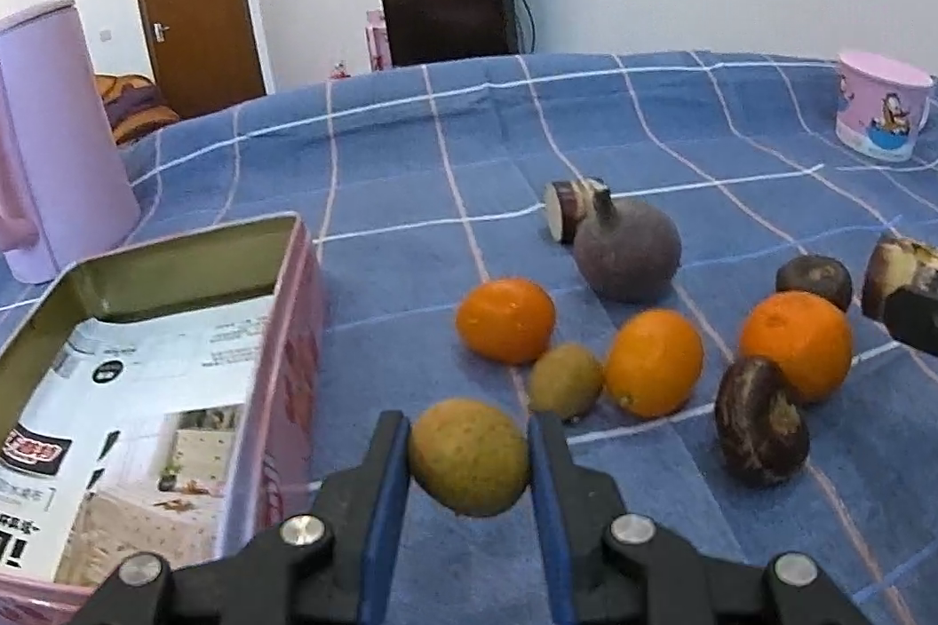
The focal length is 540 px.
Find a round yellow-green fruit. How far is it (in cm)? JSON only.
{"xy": [465, 446], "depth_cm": 10.3}
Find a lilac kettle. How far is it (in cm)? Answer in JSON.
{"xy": [21, 122], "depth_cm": 28.3}
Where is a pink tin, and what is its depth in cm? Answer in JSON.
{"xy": [885, 98], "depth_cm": 34.7}
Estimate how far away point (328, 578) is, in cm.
7.1
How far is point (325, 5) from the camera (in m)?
2.77
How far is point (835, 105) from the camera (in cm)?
44.4
